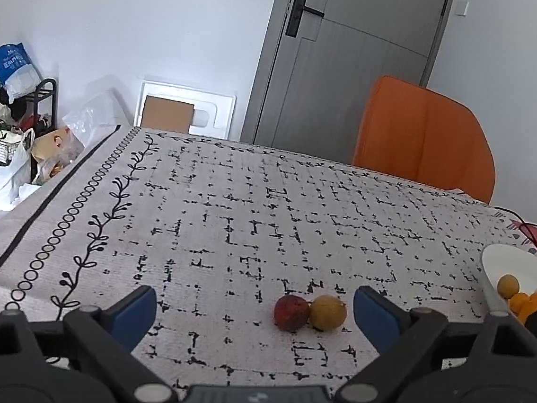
> teleop here, will the red fruit at (290, 310) fit between the pads at 0.5 in open? (yes/no)
no
> What's farther from the viewpoint: the white plate at (500, 259) or the brownish fruit at (327, 310)?
the white plate
